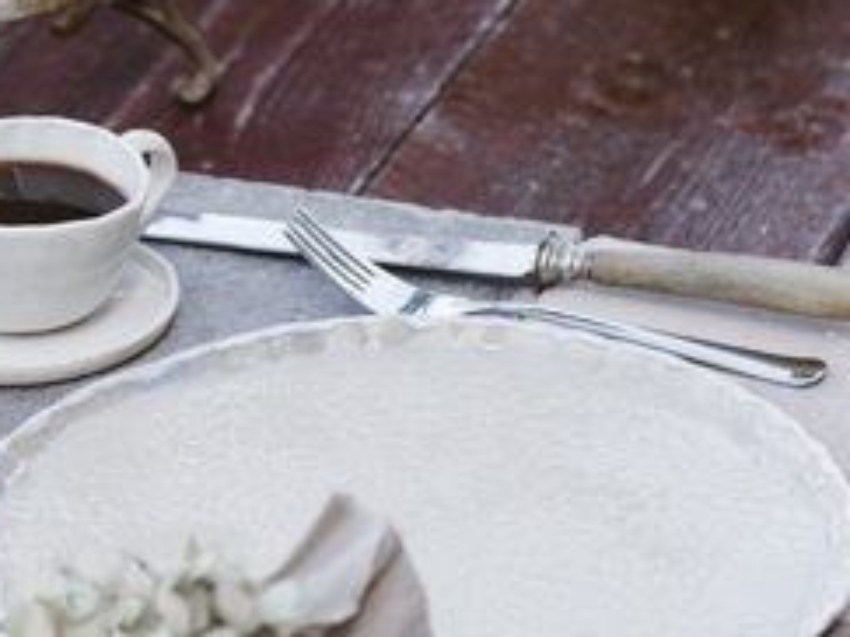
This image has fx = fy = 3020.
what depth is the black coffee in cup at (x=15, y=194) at 106.8cm or so.
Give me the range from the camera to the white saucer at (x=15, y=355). Looks like 105.2cm.
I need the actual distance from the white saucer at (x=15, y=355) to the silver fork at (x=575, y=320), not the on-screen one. 19.7cm or so.
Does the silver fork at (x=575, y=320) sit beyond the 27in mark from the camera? Yes.
